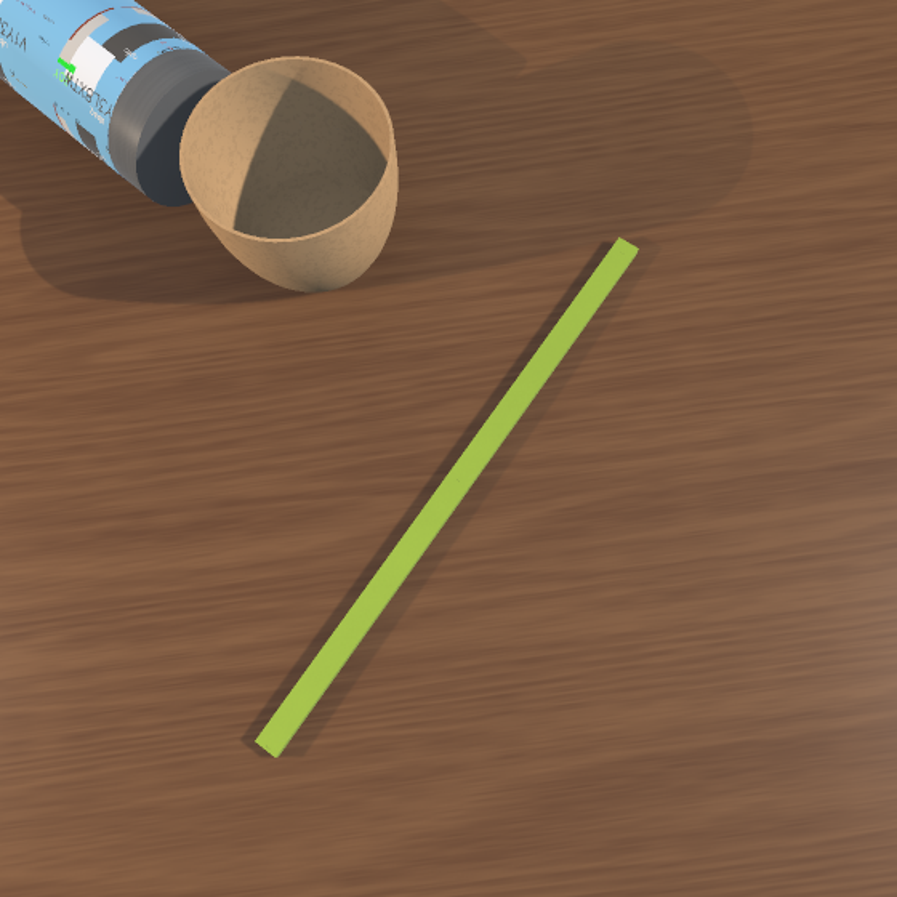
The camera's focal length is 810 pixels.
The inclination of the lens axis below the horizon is 74°.
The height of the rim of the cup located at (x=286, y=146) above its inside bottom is 54mm.
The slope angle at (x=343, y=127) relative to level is 80°.
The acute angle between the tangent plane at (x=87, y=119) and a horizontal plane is 57°.
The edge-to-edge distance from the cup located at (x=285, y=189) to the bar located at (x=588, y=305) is 72mm.
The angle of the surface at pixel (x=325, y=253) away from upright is 2°.
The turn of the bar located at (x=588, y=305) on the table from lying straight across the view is 55°.
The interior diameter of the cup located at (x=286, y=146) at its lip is 72mm.
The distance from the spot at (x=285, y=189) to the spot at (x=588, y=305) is 135mm.
